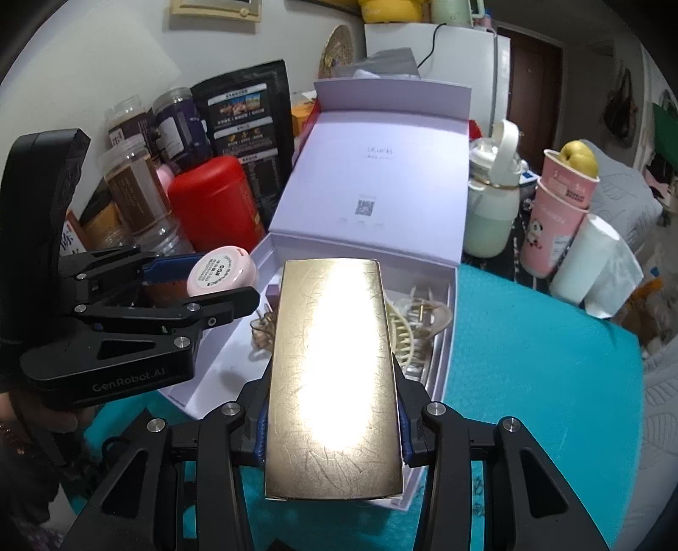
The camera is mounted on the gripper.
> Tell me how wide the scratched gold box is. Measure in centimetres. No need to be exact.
4 cm
